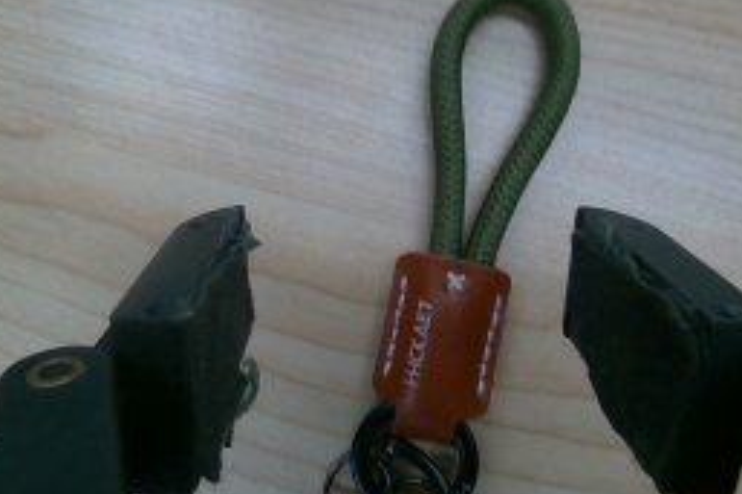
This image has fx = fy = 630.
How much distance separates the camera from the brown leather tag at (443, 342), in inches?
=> ~5.2 inches.
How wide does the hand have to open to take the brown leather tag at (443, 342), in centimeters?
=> ~2.4 centimeters.
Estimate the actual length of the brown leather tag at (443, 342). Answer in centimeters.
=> ~3.8 centimeters.
